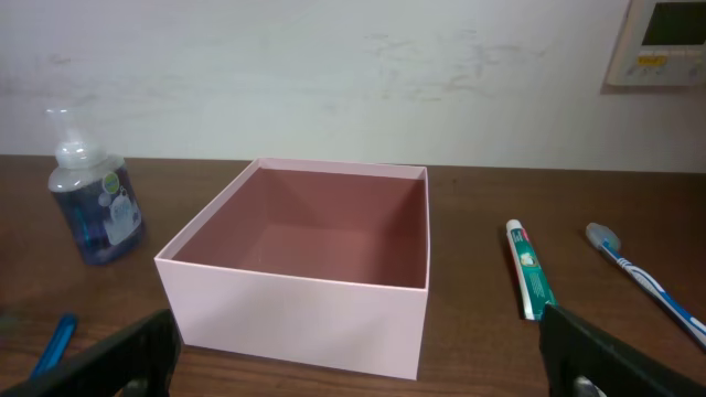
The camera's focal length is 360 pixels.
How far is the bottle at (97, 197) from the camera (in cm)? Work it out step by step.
Actual size ≈ 16.6 cm
Edges: (54, 108), (124, 253)
Size in pixels = √((124 − 54)² + (253 − 108)²) = 161 px
Depth = focal length × actual size ÷ size in pixels = 360 × 16.6 ÷ 161 = 37.1 cm
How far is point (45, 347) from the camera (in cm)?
29.8
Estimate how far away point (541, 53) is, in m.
0.52
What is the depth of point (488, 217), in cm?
47.1
